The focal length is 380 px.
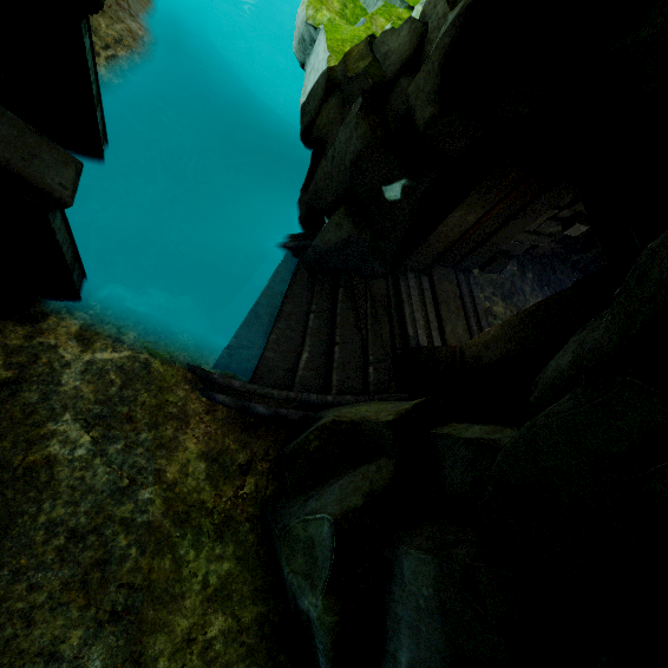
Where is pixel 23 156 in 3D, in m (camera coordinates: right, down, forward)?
(-3.40, -1.95, 4.20)

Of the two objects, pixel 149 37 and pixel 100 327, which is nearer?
pixel 100 327

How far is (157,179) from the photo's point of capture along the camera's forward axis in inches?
349

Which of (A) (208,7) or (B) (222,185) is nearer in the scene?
(B) (222,185)

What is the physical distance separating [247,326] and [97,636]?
498 centimetres

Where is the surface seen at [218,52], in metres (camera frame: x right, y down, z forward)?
(-3.52, -8.65, 11.50)

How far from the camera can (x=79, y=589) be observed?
15.9 feet

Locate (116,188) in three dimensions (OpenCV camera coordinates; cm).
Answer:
(-474, -318, 831)

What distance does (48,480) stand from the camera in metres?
5.17

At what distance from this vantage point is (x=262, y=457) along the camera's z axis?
6218 millimetres

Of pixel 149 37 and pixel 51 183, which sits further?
pixel 149 37

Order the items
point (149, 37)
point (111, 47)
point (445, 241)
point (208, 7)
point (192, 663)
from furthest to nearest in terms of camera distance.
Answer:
point (208, 7)
point (149, 37)
point (111, 47)
point (445, 241)
point (192, 663)

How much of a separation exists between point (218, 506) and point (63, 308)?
4.32 metres

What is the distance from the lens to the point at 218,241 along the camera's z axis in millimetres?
8954

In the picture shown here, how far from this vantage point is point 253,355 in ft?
24.8

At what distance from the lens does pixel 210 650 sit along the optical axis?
4.96m

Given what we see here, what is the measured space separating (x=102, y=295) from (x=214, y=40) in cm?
956

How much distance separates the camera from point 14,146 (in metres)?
4.15

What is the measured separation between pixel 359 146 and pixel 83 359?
5823 mm

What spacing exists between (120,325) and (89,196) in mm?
3170

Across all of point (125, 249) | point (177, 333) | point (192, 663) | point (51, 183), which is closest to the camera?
point (51, 183)

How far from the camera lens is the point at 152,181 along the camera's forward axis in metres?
8.79

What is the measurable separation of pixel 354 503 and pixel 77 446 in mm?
4123
